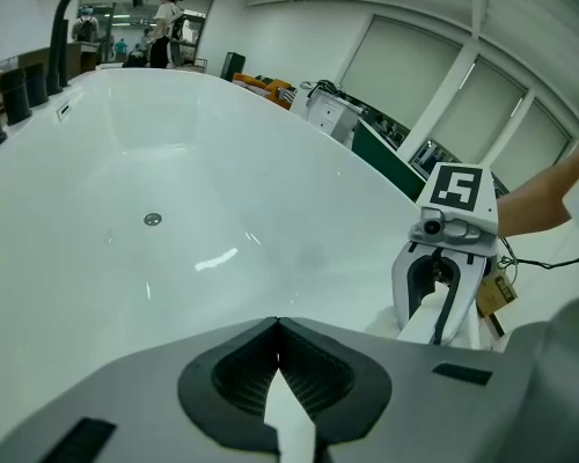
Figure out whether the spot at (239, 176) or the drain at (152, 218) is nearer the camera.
drain at (152, 218)
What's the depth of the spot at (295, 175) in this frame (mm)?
541
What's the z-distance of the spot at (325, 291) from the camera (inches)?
20.1
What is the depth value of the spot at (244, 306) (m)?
0.495
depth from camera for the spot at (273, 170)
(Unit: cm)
58.9
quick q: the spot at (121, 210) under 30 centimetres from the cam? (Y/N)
N
